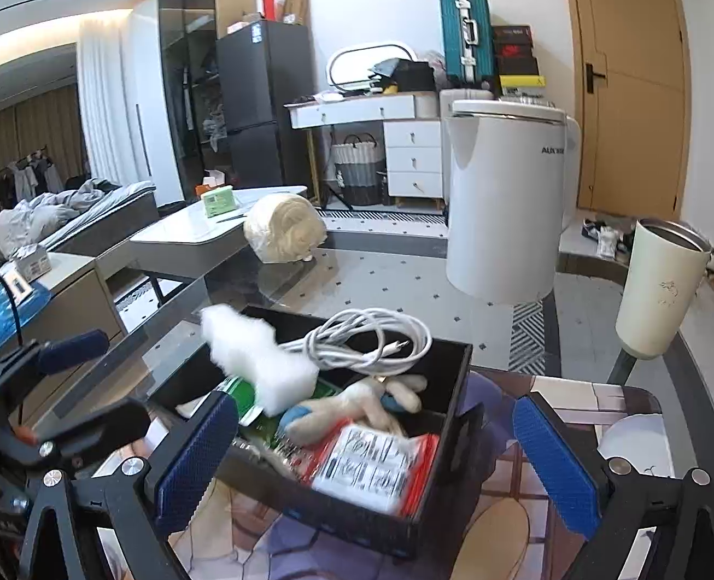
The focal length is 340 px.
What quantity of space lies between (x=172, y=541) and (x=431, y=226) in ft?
5.985

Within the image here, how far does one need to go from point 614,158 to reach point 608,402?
2333mm

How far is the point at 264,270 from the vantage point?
19.44 inches

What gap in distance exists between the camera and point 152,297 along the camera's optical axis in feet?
4.723

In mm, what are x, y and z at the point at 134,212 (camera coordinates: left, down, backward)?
(1275, -452, -1577)

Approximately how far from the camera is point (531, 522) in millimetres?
147

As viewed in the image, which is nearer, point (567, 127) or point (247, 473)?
point (247, 473)

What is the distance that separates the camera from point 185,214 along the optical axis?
130.7 cm

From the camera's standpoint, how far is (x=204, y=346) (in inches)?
8.61

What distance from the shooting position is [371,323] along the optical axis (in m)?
0.209

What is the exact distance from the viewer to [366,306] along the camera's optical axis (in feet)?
1.264

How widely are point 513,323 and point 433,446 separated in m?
0.207

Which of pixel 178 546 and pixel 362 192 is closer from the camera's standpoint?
pixel 178 546

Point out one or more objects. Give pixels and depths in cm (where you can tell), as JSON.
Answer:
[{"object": "red-edged packet", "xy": [369, 462], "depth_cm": 15.8}, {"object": "plush toy", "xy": [355, 408], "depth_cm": 18.9}, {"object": "cream tumbler", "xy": [659, 290], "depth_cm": 20.4}, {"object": "black box", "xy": [448, 383]}, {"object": "coiled white cable", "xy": [369, 342]}]

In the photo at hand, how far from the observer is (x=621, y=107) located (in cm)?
144.9

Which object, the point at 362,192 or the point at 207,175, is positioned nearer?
the point at 362,192

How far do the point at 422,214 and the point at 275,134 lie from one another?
3.733 feet

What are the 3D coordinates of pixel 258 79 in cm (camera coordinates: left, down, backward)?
(69.0, -144.1, -190.3)
